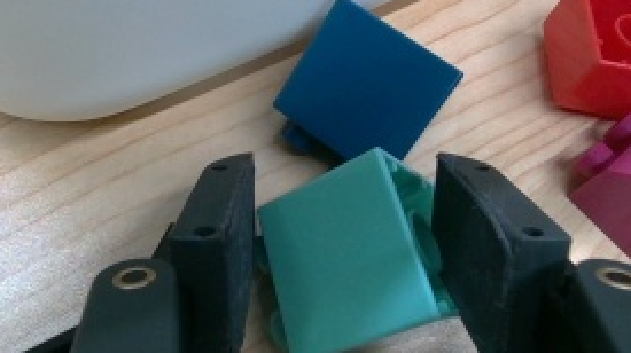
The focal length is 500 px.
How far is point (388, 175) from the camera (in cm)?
8.3
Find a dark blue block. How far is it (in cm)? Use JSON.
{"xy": [368, 88], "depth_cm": 10.7}
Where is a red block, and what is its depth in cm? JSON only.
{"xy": [629, 67], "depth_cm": 12.1}
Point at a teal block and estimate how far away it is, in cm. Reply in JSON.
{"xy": [352, 250], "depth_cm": 8.1}
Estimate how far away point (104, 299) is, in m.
0.06
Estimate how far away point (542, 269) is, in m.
0.07
